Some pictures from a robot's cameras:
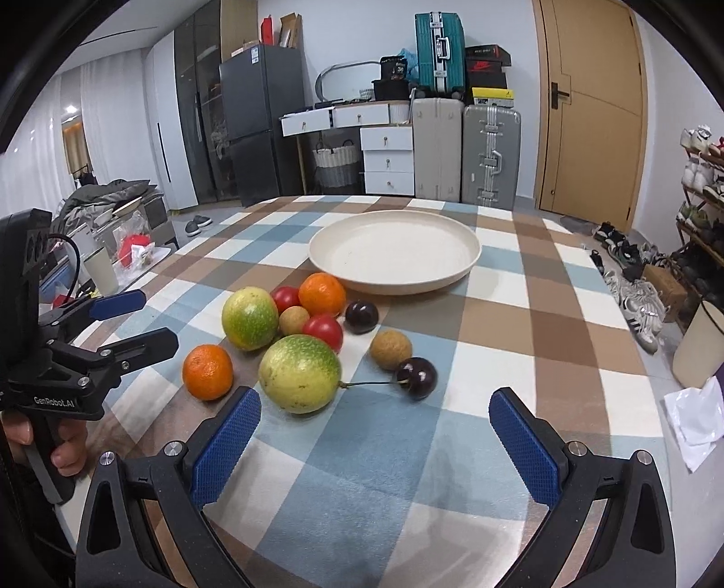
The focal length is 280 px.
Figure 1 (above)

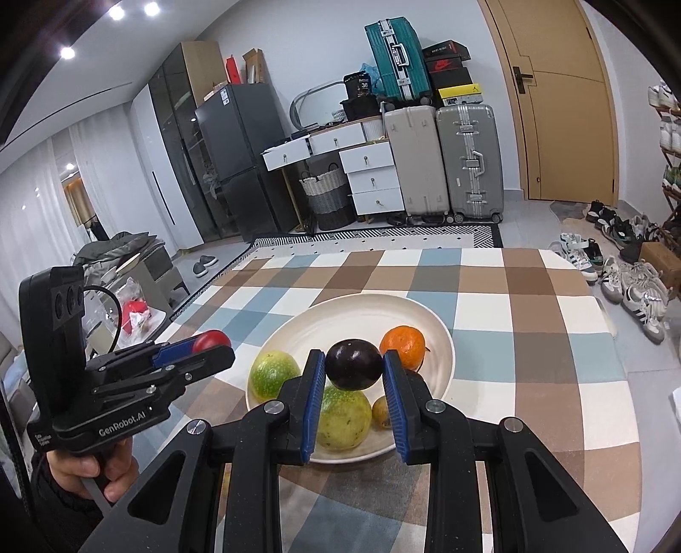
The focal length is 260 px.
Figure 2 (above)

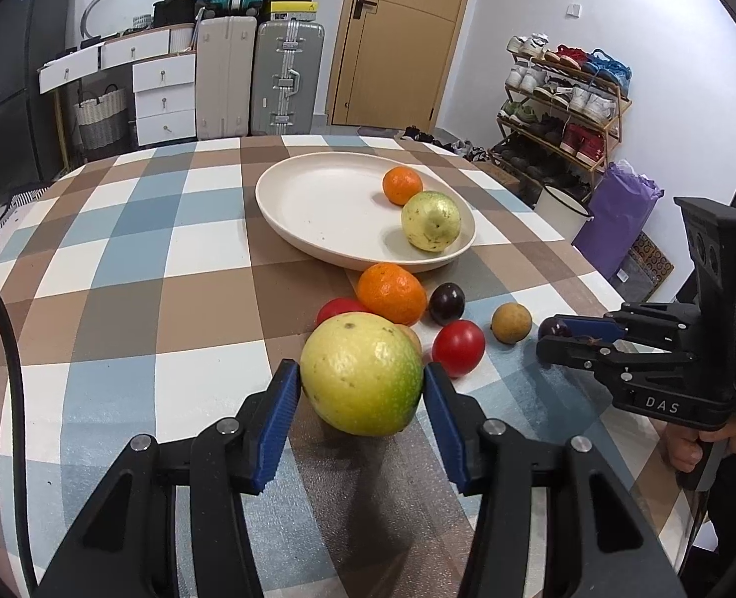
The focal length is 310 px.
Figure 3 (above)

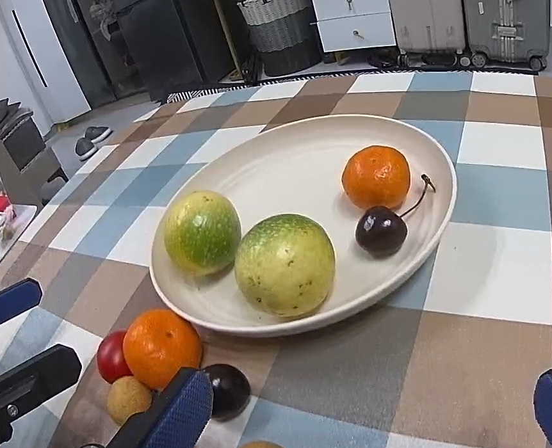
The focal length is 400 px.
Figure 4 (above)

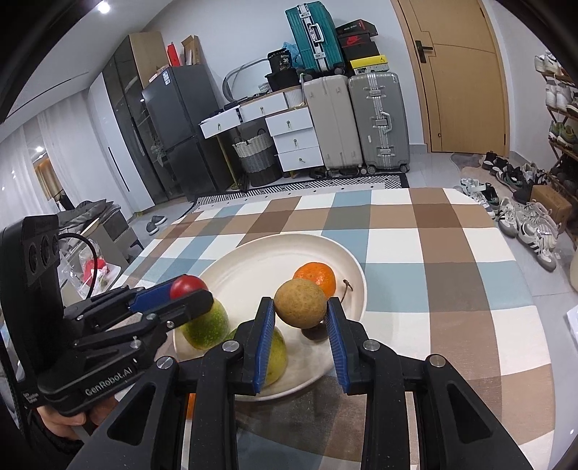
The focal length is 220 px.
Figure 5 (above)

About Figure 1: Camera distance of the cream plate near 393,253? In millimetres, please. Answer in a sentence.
From where the picture was taken, the cream plate near 393,253 is about 425 millimeters away.
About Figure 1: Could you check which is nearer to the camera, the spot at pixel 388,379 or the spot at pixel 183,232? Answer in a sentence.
Between the spot at pixel 183,232 and the spot at pixel 388,379, the nearer to the camera turns out to be the spot at pixel 388,379.
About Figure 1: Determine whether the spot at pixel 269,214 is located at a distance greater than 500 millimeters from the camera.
Yes
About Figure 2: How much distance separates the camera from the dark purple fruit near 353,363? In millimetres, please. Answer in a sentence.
The camera sees the dark purple fruit near 353,363 at a depth of 125 millimeters.
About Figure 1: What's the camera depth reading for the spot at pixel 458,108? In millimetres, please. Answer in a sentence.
The range from the camera to the spot at pixel 458,108 is 1592 millimeters.
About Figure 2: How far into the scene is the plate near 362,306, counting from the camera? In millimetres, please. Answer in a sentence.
The plate near 362,306 is at a depth of 394 millimeters.
